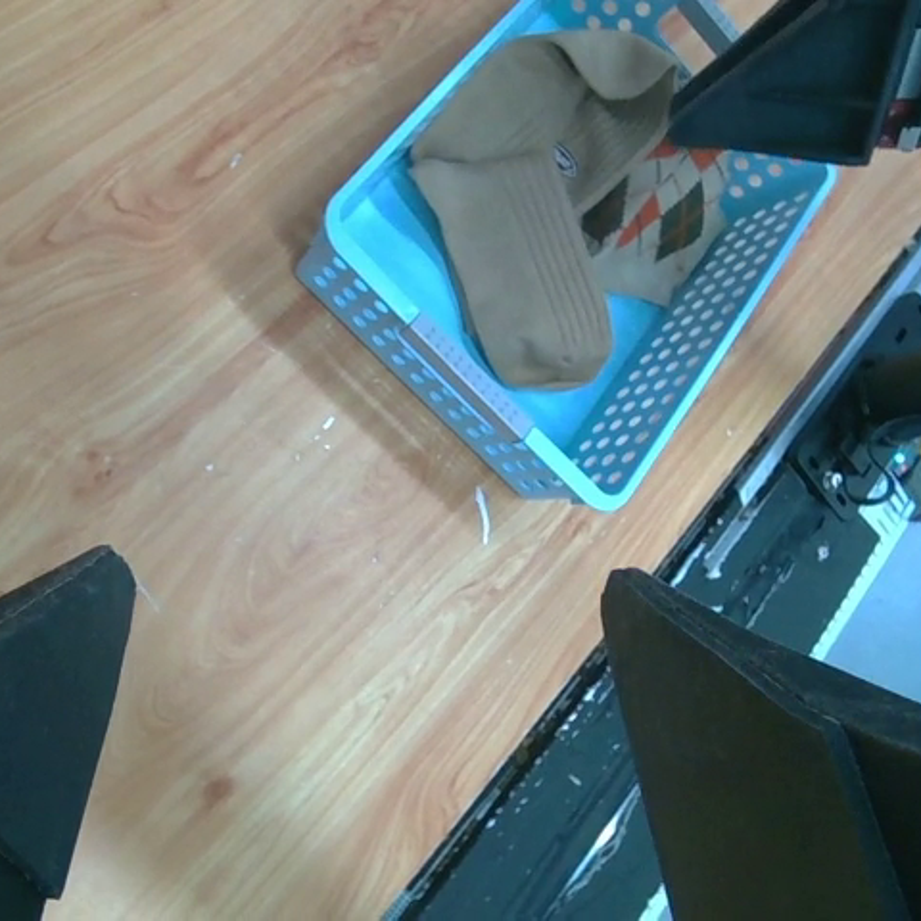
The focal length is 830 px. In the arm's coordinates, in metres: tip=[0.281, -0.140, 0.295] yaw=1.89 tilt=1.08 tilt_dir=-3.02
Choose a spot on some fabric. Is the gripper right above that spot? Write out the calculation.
Fabric: pixel (534, 148)
Going straight down, the gripper lands at: (164, 592)
Offset right in the image ≈ 0.193 m
Offset up in the image ≈ 0.264 m
Image right, in the arm's axes = (cos(yaw), sin(yaw)) = (cos(1.89), sin(1.89)) = (-0.314, 0.949)
Image up, in the arm's axes = (-sin(yaw), cos(yaw)) = (-0.949, -0.314)
Move = offset right × image right + offset up × image up = 0.193 × (-0.314, 0.949) + 0.264 × (-0.949, -0.314) = (-0.311, 0.100) m
New position = tip + move = (0.281, -0.140) + (-0.311, 0.100) = (-0.030, -0.040) m
Length of the move = √((-0.311)² + 0.100²) = 0.327 m
Lined up (within 0.02 m)? 0.327 ≥ 0.02, so no
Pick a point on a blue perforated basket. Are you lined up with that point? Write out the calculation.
Blue perforated basket: pixel (394, 292)
Going straight down, the gripper lands at: (164, 592)
Offset right in the image ≈ 0.086 m
Offset up in the image ≈ 0.139 m
Image right, in the arm's axes = (cos(yaw), sin(yaw)) = (cos(1.89), sin(1.89)) = (-0.314, 0.949)
Image up, in the arm's axes = (-sin(yaw), cos(yaw)) = (-0.949, -0.314)
Move = offset right × image right + offset up × image up = 0.086 × (-0.314, 0.949) + 0.139 × (-0.949, -0.314) = (-0.159, 0.038) m
New position = tip + move = (0.281, -0.140) + (-0.159, 0.038) = (0.122, -0.102) m
Length of the move = √((-0.159)² + 0.038²) = 0.163 m
Lined up (within 0.02 m)? 0.163 ≥ 0.02, so no
